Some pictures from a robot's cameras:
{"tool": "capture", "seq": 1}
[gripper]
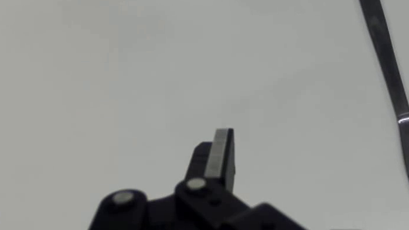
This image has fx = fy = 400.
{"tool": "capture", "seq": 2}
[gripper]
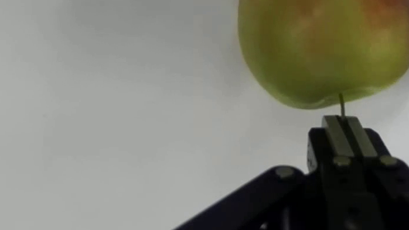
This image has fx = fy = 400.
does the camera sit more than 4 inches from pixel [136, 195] Yes.
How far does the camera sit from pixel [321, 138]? 5.6 inches.
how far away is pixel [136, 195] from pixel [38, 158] 1.9 inches.
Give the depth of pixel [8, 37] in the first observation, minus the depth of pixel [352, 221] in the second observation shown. 8.0 inches.
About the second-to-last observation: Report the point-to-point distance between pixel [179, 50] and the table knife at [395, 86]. 5.6 inches.
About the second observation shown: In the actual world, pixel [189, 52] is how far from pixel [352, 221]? 4.9 inches.
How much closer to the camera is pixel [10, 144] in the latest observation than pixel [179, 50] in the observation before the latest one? 2.5 inches.
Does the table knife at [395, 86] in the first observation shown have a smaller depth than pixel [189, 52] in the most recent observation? No.
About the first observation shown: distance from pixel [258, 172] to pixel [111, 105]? 4.3 inches.
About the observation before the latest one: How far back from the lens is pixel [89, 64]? 11.1 inches.
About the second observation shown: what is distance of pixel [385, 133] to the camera 8.3 inches.
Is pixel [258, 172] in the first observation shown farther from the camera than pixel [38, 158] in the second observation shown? Yes.
